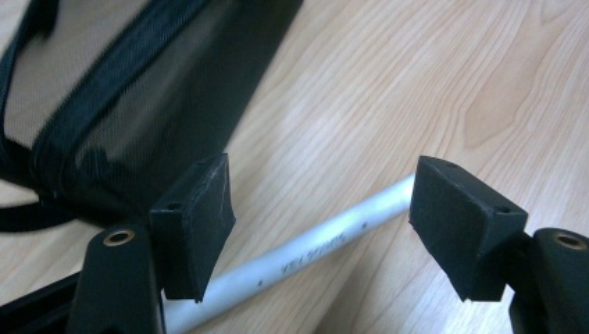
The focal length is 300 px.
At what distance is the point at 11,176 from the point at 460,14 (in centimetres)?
26.1

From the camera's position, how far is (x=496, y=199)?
0.231ft

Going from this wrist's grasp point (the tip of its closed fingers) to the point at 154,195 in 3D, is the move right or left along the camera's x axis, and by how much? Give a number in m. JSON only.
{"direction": "left", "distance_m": 0.054}

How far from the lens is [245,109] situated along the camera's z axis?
0.173m

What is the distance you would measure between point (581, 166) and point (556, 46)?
0.297 feet

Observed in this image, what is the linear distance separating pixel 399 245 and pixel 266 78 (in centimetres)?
12.2

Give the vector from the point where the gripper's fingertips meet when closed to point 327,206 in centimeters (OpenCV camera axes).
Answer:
(0.6, 1.1, 2.8)

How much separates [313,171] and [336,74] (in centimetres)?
7.0

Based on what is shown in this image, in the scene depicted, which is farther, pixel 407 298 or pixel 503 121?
pixel 503 121

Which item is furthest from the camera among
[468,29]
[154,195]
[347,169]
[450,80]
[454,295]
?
[468,29]

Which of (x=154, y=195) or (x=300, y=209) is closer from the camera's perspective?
(x=154, y=195)

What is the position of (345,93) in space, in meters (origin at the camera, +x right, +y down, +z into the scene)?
(0.030, -0.043, 0.177)

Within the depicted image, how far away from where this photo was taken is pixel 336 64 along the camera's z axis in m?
0.190

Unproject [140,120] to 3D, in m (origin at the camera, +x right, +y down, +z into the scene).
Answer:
(-0.050, -0.015, 0.098)

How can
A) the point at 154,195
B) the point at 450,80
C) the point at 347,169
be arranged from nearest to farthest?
1. the point at 154,195
2. the point at 347,169
3. the point at 450,80

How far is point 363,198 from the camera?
0.469ft

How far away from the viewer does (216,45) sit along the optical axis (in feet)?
0.413

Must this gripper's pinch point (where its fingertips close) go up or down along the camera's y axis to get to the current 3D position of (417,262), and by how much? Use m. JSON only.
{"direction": "down", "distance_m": 0.032}

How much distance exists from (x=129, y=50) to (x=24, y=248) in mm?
112

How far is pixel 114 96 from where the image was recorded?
9.0 centimetres

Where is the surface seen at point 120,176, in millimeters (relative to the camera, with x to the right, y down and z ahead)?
(-55, 3, 95)

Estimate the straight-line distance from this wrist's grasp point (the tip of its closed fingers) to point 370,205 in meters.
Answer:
0.032

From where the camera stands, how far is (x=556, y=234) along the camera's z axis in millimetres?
65

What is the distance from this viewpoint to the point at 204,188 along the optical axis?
0.256 ft

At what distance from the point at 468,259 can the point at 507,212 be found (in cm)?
1.5

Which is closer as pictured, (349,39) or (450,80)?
(450,80)

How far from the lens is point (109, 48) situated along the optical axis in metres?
0.094
